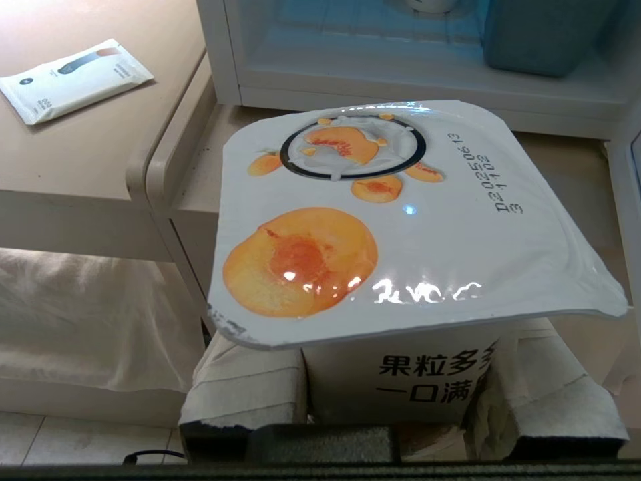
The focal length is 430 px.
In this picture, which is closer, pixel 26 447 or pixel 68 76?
pixel 68 76

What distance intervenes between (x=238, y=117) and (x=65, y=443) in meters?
1.058

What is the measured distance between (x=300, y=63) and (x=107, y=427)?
1.081m

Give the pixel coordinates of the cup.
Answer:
(416, 220)

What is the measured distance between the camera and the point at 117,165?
0.368 meters

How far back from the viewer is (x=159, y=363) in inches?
29.02

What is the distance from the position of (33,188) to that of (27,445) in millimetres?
1023

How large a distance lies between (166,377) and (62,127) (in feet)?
1.598

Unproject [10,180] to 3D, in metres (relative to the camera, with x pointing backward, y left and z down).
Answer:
(-0.358, 0.251, -0.048)

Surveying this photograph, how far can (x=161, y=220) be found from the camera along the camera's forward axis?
363 mm

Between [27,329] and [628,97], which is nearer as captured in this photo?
[628,97]

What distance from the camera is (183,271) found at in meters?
0.441

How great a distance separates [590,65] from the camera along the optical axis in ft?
1.167

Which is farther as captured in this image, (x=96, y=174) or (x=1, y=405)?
(x=1, y=405)

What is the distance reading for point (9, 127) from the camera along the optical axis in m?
0.397

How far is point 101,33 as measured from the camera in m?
0.492

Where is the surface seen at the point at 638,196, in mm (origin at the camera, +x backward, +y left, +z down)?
(-284, -217, -30)

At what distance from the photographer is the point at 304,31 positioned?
0.391 metres
